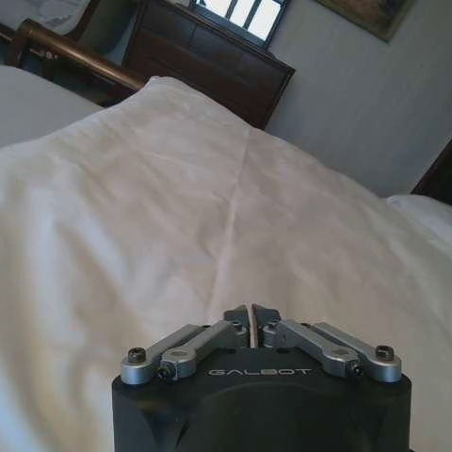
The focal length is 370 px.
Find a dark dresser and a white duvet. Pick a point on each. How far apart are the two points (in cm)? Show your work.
Dark dresser: at (175, 42), depth ≈ 261.0 cm
White duvet: at (88, 239), depth ≈ 34.6 cm
Difference in the image plane ≈ 136.1 cm
Depth difference = 261.0 - 34.6 = 226.4 cm
Distance = √(difference in the image plane² + depth difference²) = √(136.1² + 226.4²) = 264.2 cm
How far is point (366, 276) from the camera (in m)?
0.598
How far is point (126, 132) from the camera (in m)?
0.679
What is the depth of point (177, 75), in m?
2.713
